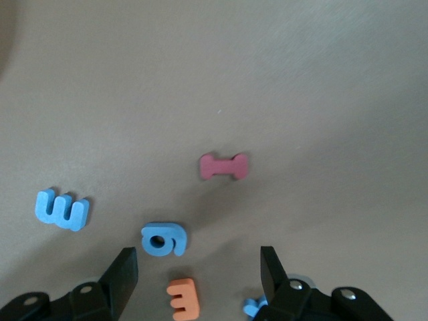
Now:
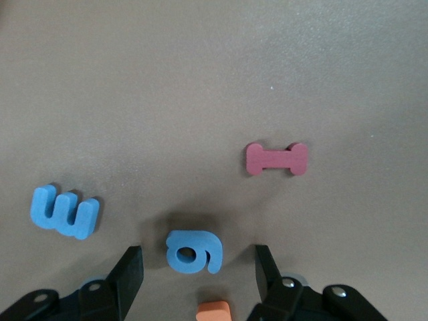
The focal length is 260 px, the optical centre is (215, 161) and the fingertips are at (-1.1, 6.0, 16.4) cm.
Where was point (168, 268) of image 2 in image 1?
[143, 252]
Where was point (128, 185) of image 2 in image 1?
[111, 188]
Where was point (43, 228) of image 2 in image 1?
[45, 223]
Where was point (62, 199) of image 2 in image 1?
[59, 200]
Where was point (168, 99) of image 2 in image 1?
[140, 121]
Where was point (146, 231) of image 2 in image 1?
[126, 223]
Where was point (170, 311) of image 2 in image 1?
[146, 287]
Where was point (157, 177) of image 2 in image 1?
[133, 181]
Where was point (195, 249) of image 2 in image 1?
[164, 237]
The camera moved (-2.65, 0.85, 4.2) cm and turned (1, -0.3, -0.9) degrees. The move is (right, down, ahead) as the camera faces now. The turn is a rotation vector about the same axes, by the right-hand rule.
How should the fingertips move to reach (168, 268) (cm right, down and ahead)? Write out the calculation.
Same point in image 1: (143, 252)
Lens distortion: small
Corrected for the turn = (143, 252) rotated by (-1, 0.3, 0.9) degrees = (143, 256)
Parallax in x = 143 − 168 = -25 px
Pixels from centre = 143 − 215 = -72 px
Depth = (focal length × move right − pixels from centre × move ahead) / parallax = (260 × (-2.65) − (-72) × 4.2) / (-25) = (-689 − (-302.4)) / (-25) = -386.6 / (-25) = 15.5 cm
Right of the camera = (x − centre x) × depth / focal length = (168 − 215) × 15.5 / 260 = -2.8 cm
Down from the camera = (y − centre y) × depth / focal length = (268 − 161) × 15.5 / 260 = 6.4 cm
Offset = (right, down, depth) − fingertips = (-2.8, 6.4, 15.5) − (-1.1, 6.0, 16.4) = (-1.7, 0.4, -0.9) cm
Between the fingers? yes
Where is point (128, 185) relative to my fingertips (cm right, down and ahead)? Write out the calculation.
Same point in image 1: (111, 188)
Lens distortion: small
Corrected for the turn = (111, 188) rotated by (-1, 0.3, 0.9) degrees = (112, 191)
Parallax in x = 112 − 128 = -16 px
Pixels from centre = 112 − 215 = -103 px
Depth = (focal length × move right − pixels from centre × move ahead) / parallax = (260 × (-2.65) − (-103) × 4.2) / (-16) = (-689 − (-432.6)) / (-16) = -256.4 / (-16) = 16.0 cm
Right of the camera = (x − centre x) × depth / focal length = (128 − 215) × 16.0 / 260 = -5.4 cm
Down from the camera = (y − centre y) × depth / focal length = (185 − 161) × 16.0 / 260 = 1.5 cm
Offset = (right, down, depth) − fingertips = (-5.4, 1.5, 16.0) − (-1.1, 6.0, 16.4) = (-4.3, -4.5, -0.4) cm
Between the fingers? no
